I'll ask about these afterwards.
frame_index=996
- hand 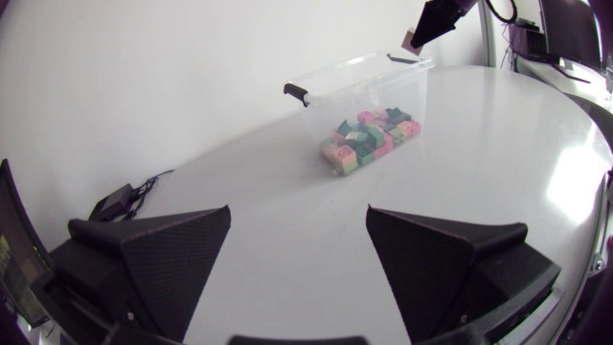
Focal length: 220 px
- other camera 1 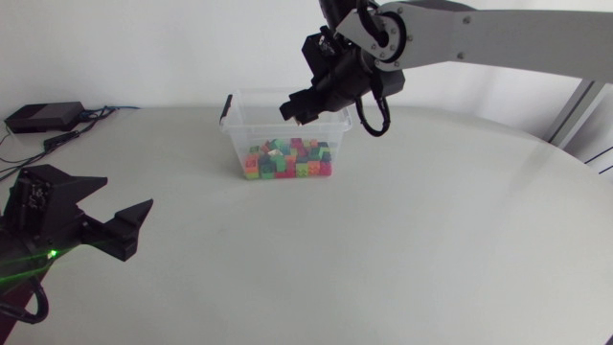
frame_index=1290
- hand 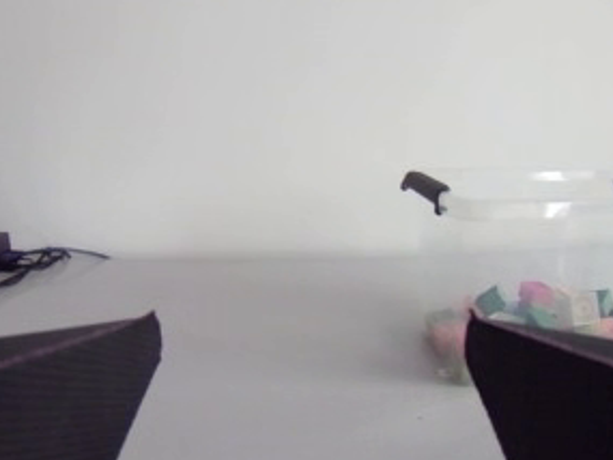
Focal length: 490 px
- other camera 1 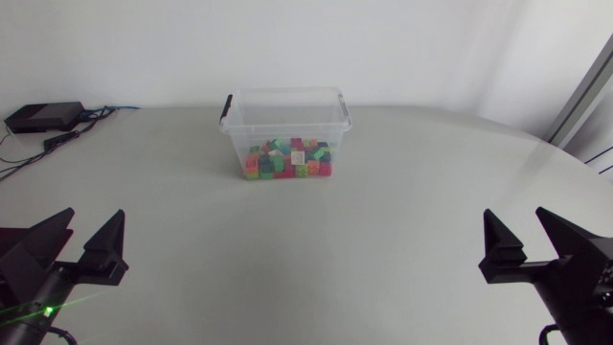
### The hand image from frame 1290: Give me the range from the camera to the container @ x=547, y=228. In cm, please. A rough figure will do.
37 cm.

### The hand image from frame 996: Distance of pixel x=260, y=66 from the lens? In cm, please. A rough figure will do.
66 cm.

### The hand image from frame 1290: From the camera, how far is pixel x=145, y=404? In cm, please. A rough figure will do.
40 cm.

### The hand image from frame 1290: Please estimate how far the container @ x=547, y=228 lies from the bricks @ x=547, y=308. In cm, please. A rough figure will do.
8 cm.

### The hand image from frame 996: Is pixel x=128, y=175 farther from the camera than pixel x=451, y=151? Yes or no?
Yes.

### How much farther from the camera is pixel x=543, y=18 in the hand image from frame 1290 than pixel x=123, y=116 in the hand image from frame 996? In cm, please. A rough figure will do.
15 cm.

